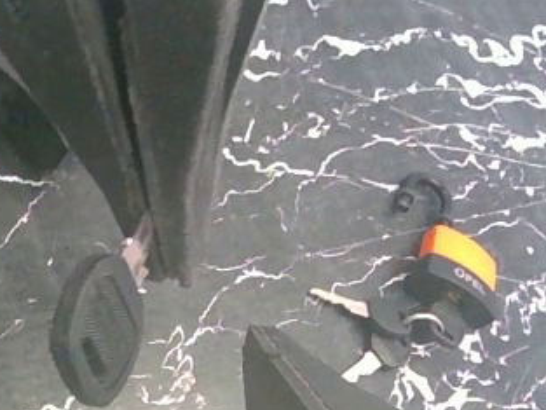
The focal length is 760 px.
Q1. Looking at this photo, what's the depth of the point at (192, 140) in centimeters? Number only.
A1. 15.4

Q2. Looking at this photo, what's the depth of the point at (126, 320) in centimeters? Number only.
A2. 15.1

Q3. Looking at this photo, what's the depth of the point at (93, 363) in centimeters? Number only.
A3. 14.2

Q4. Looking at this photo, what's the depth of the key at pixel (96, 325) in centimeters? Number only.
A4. 14.1

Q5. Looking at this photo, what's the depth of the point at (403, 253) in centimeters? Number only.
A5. 43.0

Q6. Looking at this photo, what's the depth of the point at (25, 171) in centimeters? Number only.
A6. 31.6

